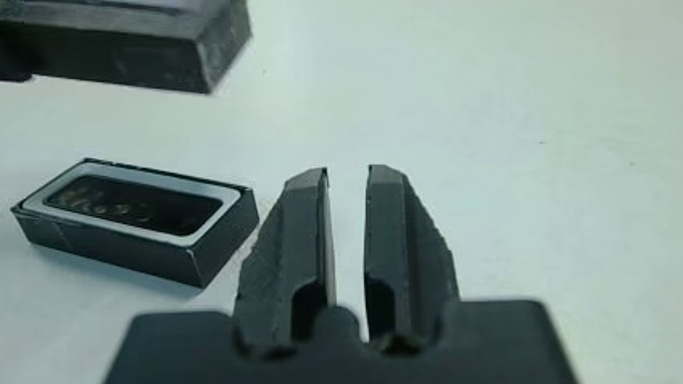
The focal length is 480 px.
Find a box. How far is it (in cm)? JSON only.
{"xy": [163, 225], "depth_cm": 20.6}
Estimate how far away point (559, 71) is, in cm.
36.3
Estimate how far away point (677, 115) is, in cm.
29.8
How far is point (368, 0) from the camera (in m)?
0.557
